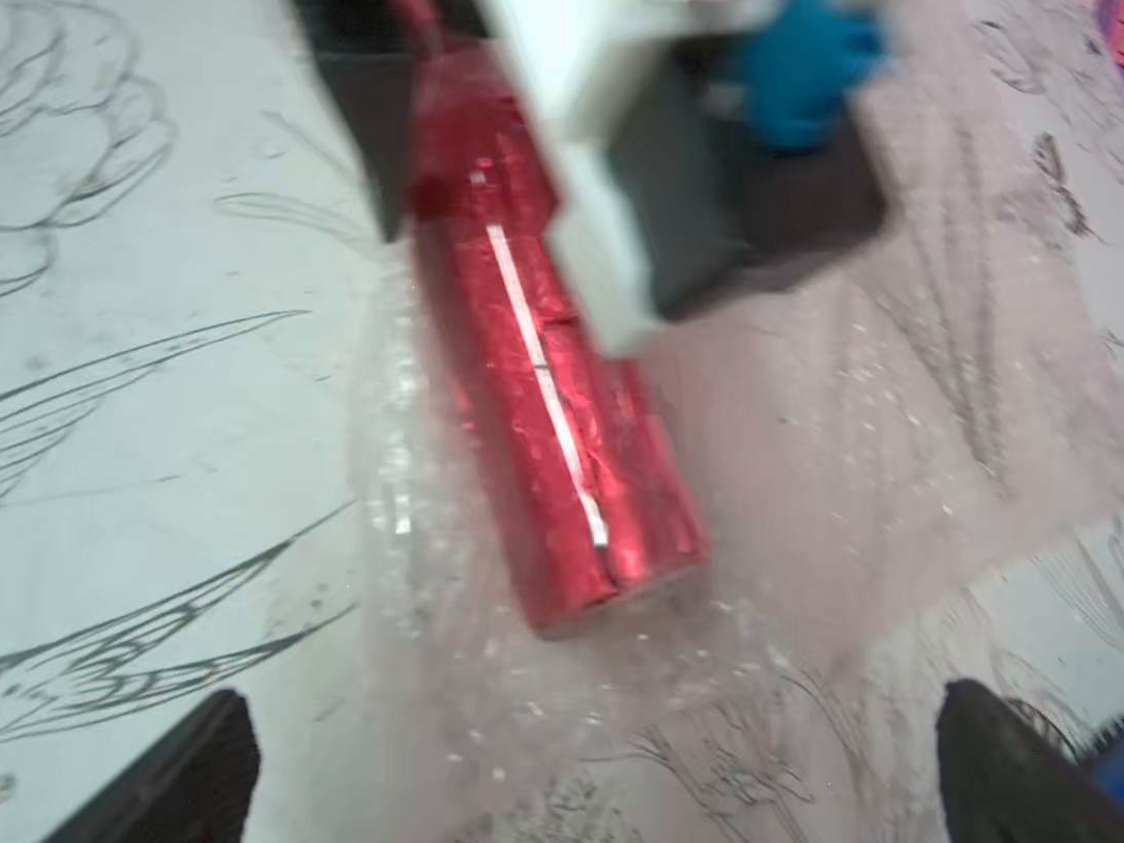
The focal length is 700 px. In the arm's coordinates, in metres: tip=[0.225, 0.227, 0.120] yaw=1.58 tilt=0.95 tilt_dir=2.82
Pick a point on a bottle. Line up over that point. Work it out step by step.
Bottle: at (561, 412)
Spot straight below the gripper: (424, 694)
Offset right in the picture ≈ 0.017 m
Offset up in the picture ≈ 0.062 m
Picture right, in the arm's axes = (cos(yaw), sin(yaw)) = (cos(1.58), sin(1.58)) = (-0.009, 1.000)
Picture up, in the arm's axes = (-sin(yaw), cos(yaw)) = (-1.000, -0.009)
Move = offset right × picture right + offset up × picture up = 0.017 × (-0.009, 1.000) + 0.062 × (-1.000, -0.009) = (-0.062, 0.016) m
Goal = tip + move = (0.225, 0.227) + (-0.062, 0.016) = (0.163, 0.243) m
Length of the move = √((-0.062)² + 0.016²) = 0.064 m
Lined up already (within 0.02 m)? 0.064 ≥ 0.02, so no
